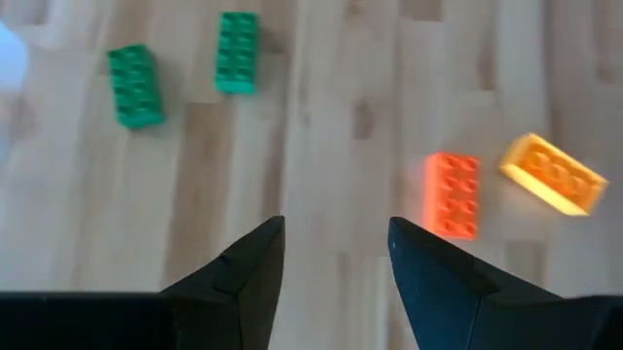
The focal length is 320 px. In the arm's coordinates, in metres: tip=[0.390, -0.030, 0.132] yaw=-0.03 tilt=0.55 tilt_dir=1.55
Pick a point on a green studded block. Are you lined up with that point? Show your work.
Green studded block: pixel (237, 56)
Where the gripper would land: (328, 238)
Gap right in the image ~ -0.072 m
Gap up in the image ~ 0.143 m
Image right, in the arm's axes = (cos(yaw), sin(yaw)) = (cos(-0.03), sin(-0.03)) = (1.000, -0.030)
Image up, in the arm's axes = (-sin(yaw), cos(yaw)) = (0.030, 1.000)
Move = gap right * image right + gap up * image up = -0.072 * (1.000, -0.030) + 0.143 * (0.030, 1.000) = (-0.068, 0.145) m
Goal = tip + move = (0.390, -0.030) + (-0.068, 0.145) = (0.322, 0.115) m
Length of the move = sqrt((-0.068)**2 + 0.145**2) = 0.160 m
Lined up (within 0.02 m)? 0.160 >= 0.02, so no
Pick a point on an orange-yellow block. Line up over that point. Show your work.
Orange-yellow block: pixel (566, 184)
Where the gripper would land: (328, 238)
Gap right in the image ~ 0.180 m
Gap up in the image ~ 0.039 m
Image right, in the arm's axes = (cos(yaw), sin(yaw)) = (cos(-0.03), sin(-0.03)) = (1.000, -0.030)
Image up, in the arm's axes = (-sin(yaw), cos(yaw)) = (0.030, 1.000)
Move = gap right * image right + gap up * image up = 0.180 * (1.000, -0.030) + 0.039 * (0.030, 1.000) = (0.181, 0.034) m
Goal = tip + move = (0.390, -0.030) + (0.181, 0.034) = (0.571, 0.004) m
Length of the move = sqrt(0.181**2 + 0.034**2) = 0.184 m
Lined up to begin with (within 0.02 m)? 0.184 >= 0.02, so no
